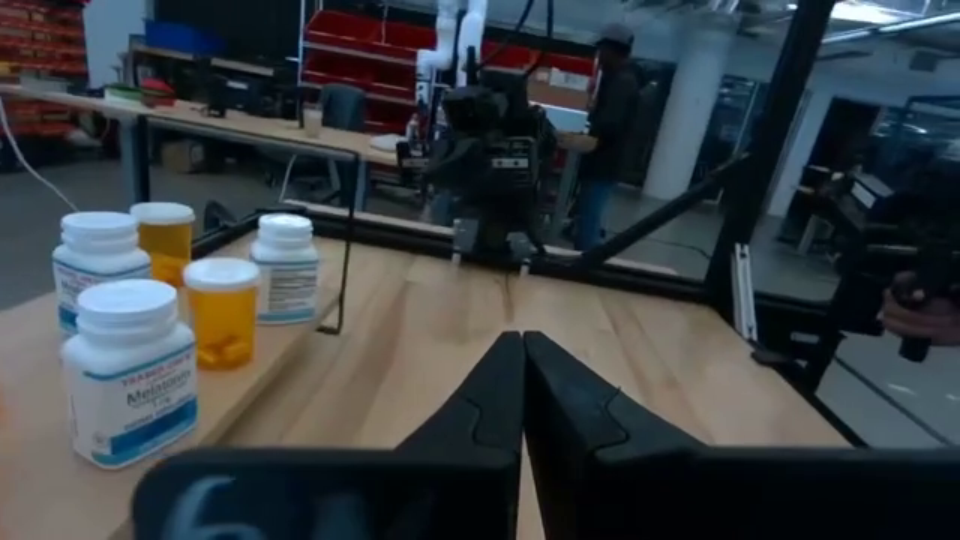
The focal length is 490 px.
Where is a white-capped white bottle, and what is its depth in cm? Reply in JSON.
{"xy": [128, 357], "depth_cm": 22.1}
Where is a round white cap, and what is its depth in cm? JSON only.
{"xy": [218, 275], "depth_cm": 30.9}
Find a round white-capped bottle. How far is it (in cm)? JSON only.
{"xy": [98, 255], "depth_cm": 30.6}
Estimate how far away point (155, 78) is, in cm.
242.5
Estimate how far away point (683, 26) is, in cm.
433.6
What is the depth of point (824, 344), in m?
0.77
